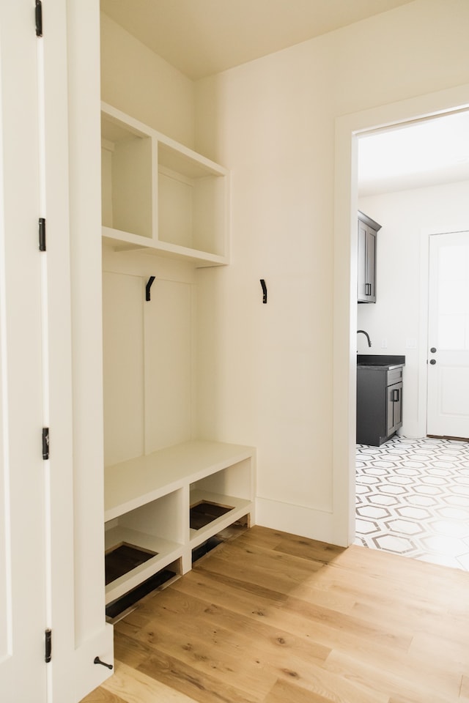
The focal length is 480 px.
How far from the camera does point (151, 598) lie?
205cm

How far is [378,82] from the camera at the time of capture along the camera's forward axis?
2.40 meters

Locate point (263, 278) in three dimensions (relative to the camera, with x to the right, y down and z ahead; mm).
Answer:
(170, -429, 2799)

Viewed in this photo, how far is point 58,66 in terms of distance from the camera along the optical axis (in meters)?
1.39

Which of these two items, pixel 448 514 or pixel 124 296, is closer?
pixel 124 296

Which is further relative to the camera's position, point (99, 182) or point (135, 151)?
point (135, 151)

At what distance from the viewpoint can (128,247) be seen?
234cm

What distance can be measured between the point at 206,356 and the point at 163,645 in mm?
1673

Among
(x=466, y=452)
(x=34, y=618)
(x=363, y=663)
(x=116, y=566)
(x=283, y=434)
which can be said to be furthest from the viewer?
(x=466, y=452)

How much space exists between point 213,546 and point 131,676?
1.07 m

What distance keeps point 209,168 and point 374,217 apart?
11.2 feet

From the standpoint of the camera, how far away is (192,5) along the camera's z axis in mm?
2301

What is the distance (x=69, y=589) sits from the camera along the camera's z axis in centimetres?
146

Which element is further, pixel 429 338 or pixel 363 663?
pixel 429 338

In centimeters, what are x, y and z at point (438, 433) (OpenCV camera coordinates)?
(227, 91, 530)

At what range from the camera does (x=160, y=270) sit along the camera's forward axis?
2.72m

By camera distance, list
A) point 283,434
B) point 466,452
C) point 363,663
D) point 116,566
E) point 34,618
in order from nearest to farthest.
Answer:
1. point 34,618
2. point 363,663
3. point 116,566
4. point 283,434
5. point 466,452

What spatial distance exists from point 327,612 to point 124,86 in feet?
8.87

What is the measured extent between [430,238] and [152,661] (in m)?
4.97

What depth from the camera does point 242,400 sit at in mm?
2902

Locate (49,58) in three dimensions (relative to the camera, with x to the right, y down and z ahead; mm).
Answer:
(-529, -839, 1360)

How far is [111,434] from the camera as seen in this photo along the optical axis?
243 centimetres

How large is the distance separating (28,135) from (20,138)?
3 cm
